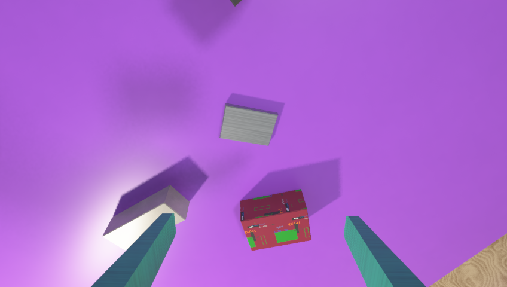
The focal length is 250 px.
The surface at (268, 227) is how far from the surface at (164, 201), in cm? 11.8
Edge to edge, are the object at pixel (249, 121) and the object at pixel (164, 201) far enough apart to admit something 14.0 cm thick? No.
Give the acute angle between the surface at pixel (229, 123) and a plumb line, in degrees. 90
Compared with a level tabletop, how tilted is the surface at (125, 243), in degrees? 0
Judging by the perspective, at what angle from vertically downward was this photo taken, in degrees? 33
